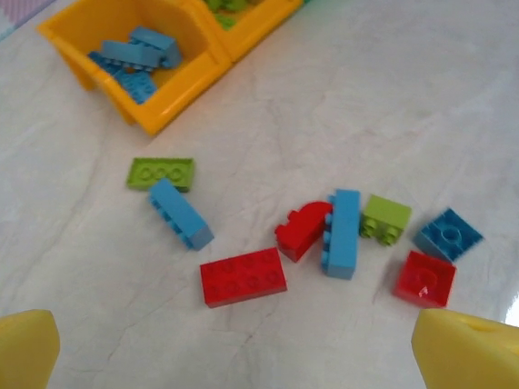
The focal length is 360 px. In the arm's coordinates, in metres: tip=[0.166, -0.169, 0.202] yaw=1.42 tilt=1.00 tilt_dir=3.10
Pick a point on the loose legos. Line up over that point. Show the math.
Loose legos: pixel (328, 234)
Going straight down, the gripper lands at: (278, 377)
Error right in the picture ≈ 0.046 m
Error up in the picture ≈ 0.095 m
Picture right, in the arm's axes = (cos(yaw), sin(yaw)) = (cos(1.42), sin(1.42)) = (0.150, 0.989)
Picture up, in the arm's axes = (-sin(yaw), cos(yaw)) = (-0.989, 0.150)
Move = error right × picture right + error up × picture up = 0.046 × (0.150, 0.989) + 0.095 × (-0.989, 0.150) = (-0.087, 0.060) m
Target = tip + move = (0.166, -0.169) + (-0.087, 0.060) = (0.079, -0.109) m
Length of the move = √((-0.087)² + 0.060²) = 0.106 m
Lined up before the move (within 0.02 m)? 0.106 ≥ 0.02, so no
